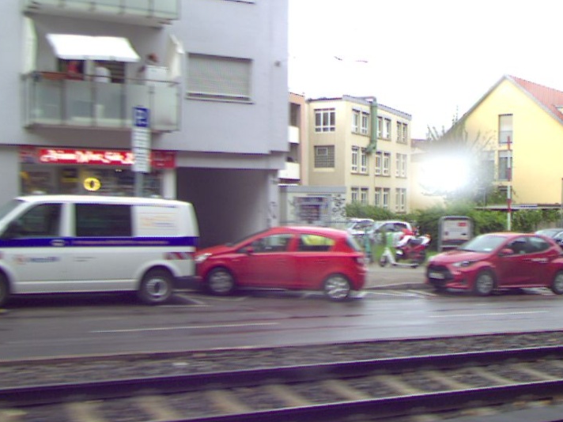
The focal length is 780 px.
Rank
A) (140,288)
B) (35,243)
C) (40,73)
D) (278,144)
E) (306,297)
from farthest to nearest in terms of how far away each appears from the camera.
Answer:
1. (278,144)
2. (40,73)
3. (306,297)
4. (140,288)
5. (35,243)

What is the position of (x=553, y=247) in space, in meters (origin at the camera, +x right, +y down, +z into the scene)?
(6.95, 0.90, 19.73)

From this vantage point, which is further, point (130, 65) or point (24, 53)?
point (130, 65)

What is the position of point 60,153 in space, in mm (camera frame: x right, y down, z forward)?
(-5640, -1398, 20106)

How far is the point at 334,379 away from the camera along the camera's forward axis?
8.02 metres

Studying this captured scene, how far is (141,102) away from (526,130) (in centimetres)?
4851

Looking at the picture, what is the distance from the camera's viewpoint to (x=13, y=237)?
1350 centimetres

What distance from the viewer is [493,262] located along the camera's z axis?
1864cm

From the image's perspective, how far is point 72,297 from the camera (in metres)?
14.9

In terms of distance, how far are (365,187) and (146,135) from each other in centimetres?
5239

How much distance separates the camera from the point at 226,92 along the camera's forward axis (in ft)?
73.1

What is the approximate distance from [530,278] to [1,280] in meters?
12.6

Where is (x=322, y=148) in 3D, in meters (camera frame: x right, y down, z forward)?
(3.52, -5.07, 66.49)

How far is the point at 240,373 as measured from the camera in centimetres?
766

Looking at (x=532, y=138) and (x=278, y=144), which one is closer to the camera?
(x=278, y=144)

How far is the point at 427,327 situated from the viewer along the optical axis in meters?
11.7

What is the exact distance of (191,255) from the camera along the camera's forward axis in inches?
586

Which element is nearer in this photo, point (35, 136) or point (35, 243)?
point (35, 243)

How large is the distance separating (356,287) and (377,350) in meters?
7.08

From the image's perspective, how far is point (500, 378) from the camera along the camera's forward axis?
8456 mm

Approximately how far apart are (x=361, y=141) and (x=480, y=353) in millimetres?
58841

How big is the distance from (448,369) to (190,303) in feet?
22.8

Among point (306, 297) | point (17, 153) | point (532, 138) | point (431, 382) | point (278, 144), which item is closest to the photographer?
point (431, 382)
